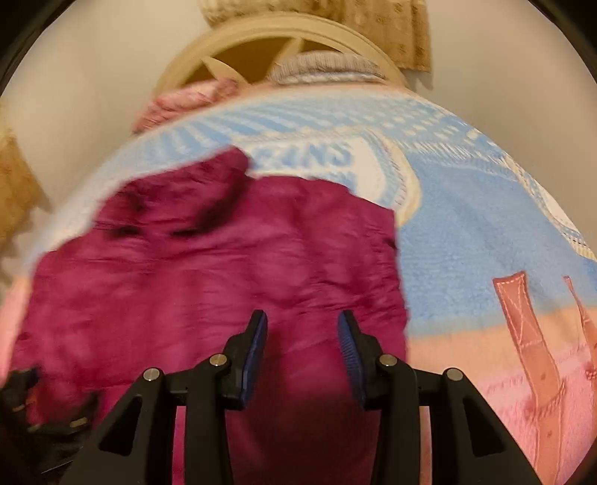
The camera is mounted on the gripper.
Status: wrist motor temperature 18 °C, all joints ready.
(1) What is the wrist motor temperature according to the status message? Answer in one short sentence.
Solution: The wrist motor temperature is 18 °C.
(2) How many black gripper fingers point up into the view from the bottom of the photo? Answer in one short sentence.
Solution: There are two black gripper fingers.
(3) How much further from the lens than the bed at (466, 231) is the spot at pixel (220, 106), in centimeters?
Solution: About 60.5 cm.
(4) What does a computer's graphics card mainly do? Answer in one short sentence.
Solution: It produces the images that are shown on the screen.
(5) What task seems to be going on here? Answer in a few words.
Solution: Folding or handling a garment
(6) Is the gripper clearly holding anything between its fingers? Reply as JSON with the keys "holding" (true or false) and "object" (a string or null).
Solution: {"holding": false, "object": null}
